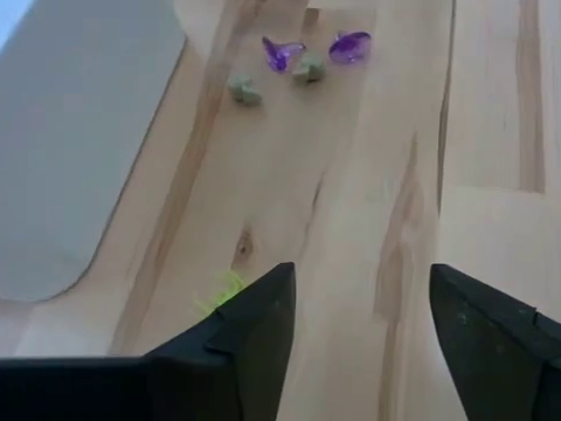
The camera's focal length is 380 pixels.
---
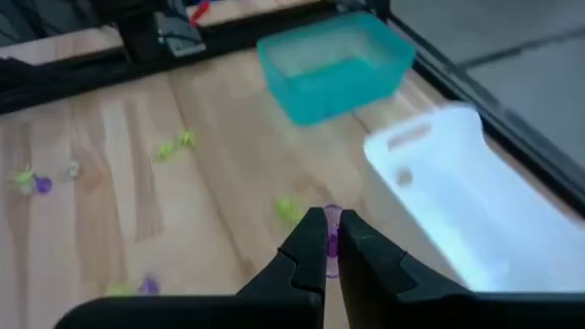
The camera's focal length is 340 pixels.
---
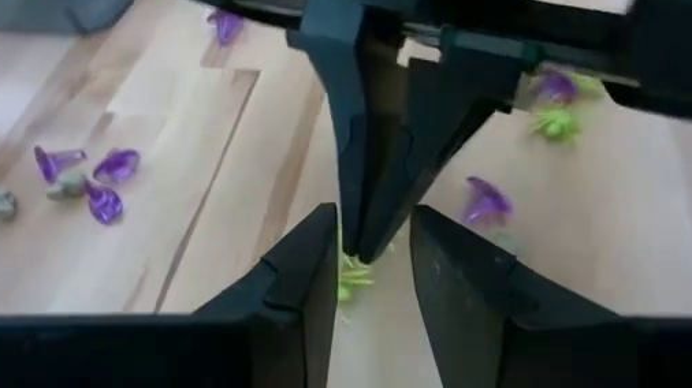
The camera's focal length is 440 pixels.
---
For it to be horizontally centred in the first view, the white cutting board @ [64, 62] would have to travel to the right.
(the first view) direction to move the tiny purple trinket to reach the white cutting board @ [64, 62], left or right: left
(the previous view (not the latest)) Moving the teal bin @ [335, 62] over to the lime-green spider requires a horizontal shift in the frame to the left.
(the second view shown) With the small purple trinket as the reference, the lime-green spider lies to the right in the picture.
